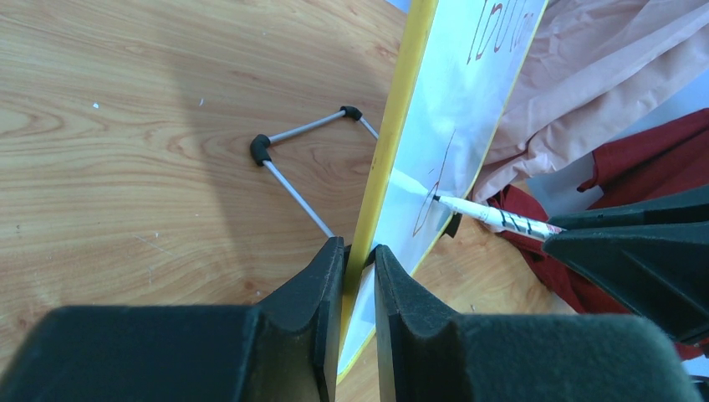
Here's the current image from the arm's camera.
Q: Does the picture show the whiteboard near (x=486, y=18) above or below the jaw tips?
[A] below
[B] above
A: [B] above
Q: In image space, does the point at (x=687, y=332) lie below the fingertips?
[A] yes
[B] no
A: [A] yes
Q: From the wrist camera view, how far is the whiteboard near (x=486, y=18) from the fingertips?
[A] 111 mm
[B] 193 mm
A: [A] 111 mm
